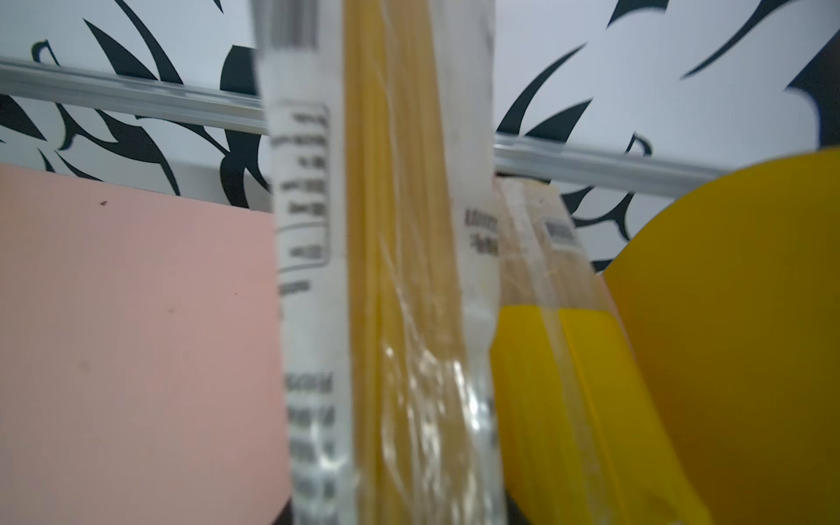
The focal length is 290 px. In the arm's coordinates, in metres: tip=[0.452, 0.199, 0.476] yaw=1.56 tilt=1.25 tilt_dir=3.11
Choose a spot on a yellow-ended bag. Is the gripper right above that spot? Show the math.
Yellow-ended bag: pixel (554, 341)
Going straight down, the gripper lands at: (391, 472)
Error right in the picture ~ 0.079 m
Error up in the picture ~ 0.047 m
Picture right, in the arm's axes = (cos(yaw), sin(yaw)) = (cos(1.56), sin(1.56)) = (0.011, 1.000)
Picture up, in the arm's axes = (-sin(yaw), cos(yaw)) = (-1.000, 0.011)
Move = error right * picture right + error up * picture up = 0.079 * (0.011, 1.000) + 0.047 * (-1.000, 0.011) = (-0.046, 0.080) m
New position = tip + move = (0.452, 0.199) + (-0.046, 0.080) = (0.406, 0.279) m
Distance to move = sqrt((-0.046)**2 + 0.080**2) = 0.092 m
Lined up (within 0.02 m)? 0.092 >= 0.02, so no
